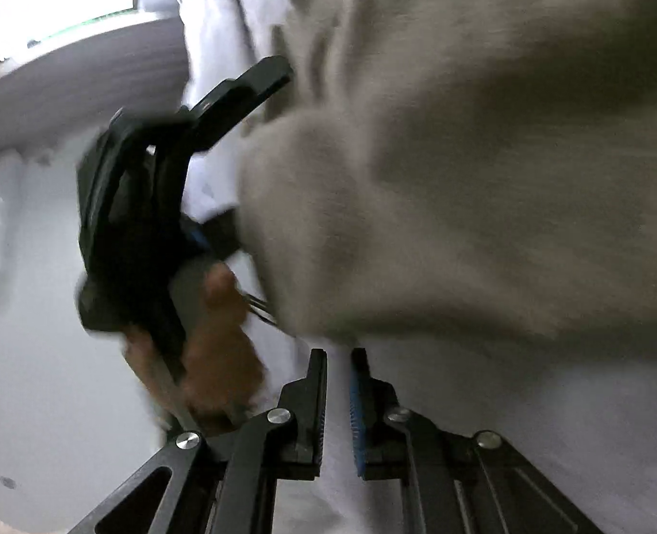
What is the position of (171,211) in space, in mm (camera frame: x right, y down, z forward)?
(-73, -27, 123)

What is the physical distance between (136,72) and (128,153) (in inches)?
80.30

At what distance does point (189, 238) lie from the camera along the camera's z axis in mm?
137

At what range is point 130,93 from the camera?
141.8 cm

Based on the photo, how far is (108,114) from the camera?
1.484 metres

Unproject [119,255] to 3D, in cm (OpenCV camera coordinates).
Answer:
(-9.7, -0.7, 11.3)

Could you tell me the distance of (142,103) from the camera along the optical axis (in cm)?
156.2

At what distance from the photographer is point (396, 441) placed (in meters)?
0.073

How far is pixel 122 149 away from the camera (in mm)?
90

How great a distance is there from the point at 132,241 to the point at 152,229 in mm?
11

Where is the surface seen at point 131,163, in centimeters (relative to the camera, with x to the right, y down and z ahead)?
(-8.3, -4.5, 10.0)

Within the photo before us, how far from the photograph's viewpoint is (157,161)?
0.113 metres

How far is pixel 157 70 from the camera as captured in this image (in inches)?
53.59

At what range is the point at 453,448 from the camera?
63 mm

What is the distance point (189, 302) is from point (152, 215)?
4.5 cm
